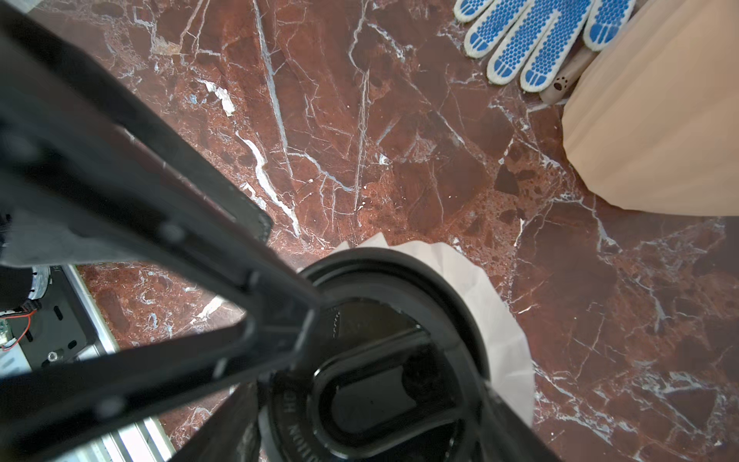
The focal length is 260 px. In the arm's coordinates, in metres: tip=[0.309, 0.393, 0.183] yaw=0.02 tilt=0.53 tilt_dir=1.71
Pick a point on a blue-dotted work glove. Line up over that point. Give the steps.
Blue-dotted work glove: pixel (540, 44)
Where the gripper would land: (373, 296)
Offset right in the image ≈ 0.167 m
Offset up in the image ≈ 0.241 m
Image right, in the arm's axes = (cos(yaw), sin(yaw)) = (cos(0.02), sin(0.02)) = (1.000, 0.020)
Image up, in the arm's axes = (-sin(yaw), cos(yaw)) = (-0.020, 1.000)
Move = offset right × image right + offset up × image up = 0.167 × (1.000, 0.020) + 0.241 × (-0.020, 1.000) = (0.162, 0.244) m
Goal = tip + move = (0.309, 0.393) + (0.162, 0.244) = (0.471, 0.637) m
Distance to move = √(0.162² + 0.244²) = 0.293 m
Lined up before the move (within 0.02 m)? 0.293 ≥ 0.02, so no
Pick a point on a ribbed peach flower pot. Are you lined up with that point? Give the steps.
Ribbed peach flower pot: pixel (660, 139)
Where the gripper would land: (373, 296)
Offset right in the image ≈ 0.184 m
Offset up in the image ≈ 0.112 m
Image right, in the arm's axes = (cos(yaw), sin(yaw)) = (cos(0.02), sin(0.02)) = (1.000, 0.020)
Image up, in the arm's axes = (-sin(yaw), cos(yaw)) = (-0.020, 1.000)
Move = offset right × image right + offset up × image up = 0.184 × (1.000, 0.020) + 0.112 × (-0.020, 1.000) = (0.182, 0.116) m
Goal = tip + move = (0.309, 0.393) + (0.182, 0.116) = (0.491, 0.509) m
Distance to move = √(0.182² + 0.116²) = 0.216 m
Lined up (within 0.02 m)? 0.216 ≥ 0.02, so no
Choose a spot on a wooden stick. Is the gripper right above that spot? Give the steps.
Wooden stick: pixel (567, 79)
Where the gripper would land: (373, 296)
Offset right in the image ≈ 0.191 m
Offset up in the image ≈ 0.204 m
Image right, in the arm's axes = (cos(yaw), sin(yaw)) = (cos(0.02), sin(0.02)) = (1.000, 0.020)
Image up, in the arm's axes = (-sin(yaw), cos(yaw)) = (-0.020, 1.000)
Move = offset right × image right + offset up × image up = 0.191 × (1.000, 0.020) + 0.204 × (-0.020, 1.000) = (0.187, 0.208) m
Goal = tip + move = (0.309, 0.393) + (0.187, 0.208) = (0.496, 0.601) m
Distance to move = √(0.187² + 0.208²) = 0.280 m
Lined up (within 0.02 m)? 0.280 ≥ 0.02, so no
